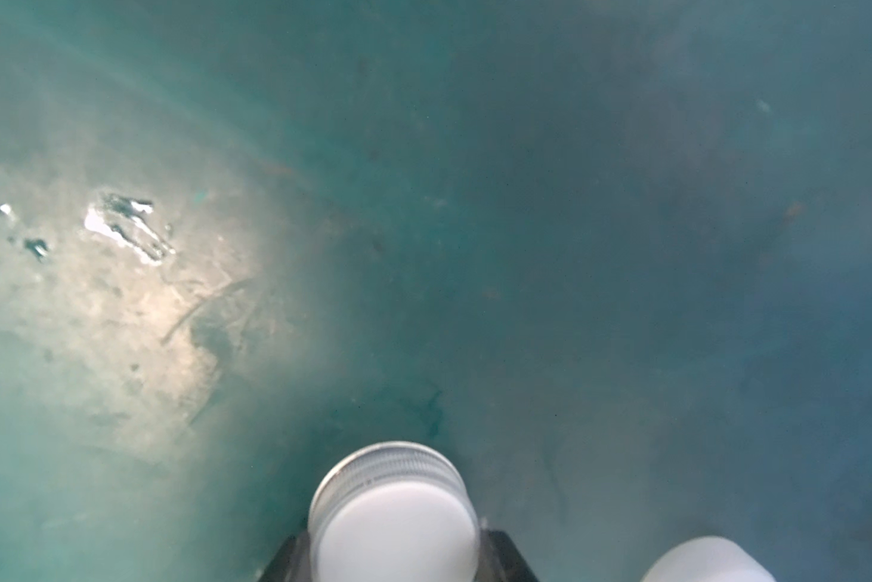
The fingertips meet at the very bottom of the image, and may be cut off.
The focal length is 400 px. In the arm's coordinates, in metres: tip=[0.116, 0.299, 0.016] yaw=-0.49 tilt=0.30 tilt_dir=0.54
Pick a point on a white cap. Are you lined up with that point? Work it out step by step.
White cap: pixel (394, 572)
Spot straight below the gripper: (384, 560)
Offset right in the picture ≈ 0.001 m
Offset up in the picture ≈ 0.003 m
Picture right, in the arm's axes = (cos(yaw), sin(yaw)) = (cos(-0.49), sin(-0.49)) = (0.882, -0.471)
Picture up, in the arm's axes = (-sin(yaw), cos(yaw)) = (0.471, 0.882)
Move = offset right × picture right + offset up × picture up = 0.001 × (0.882, -0.471) + 0.003 × (0.471, 0.882) = (0.002, 0.002) m
New position = tip + move = (0.116, 0.299) + (0.002, 0.002) = (0.118, 0.301) m
Distance to move = √(0.002² + 0.002²) = 0.003 m
Lined up (within 0.02 m)? 0.003 < 0.02, so yes
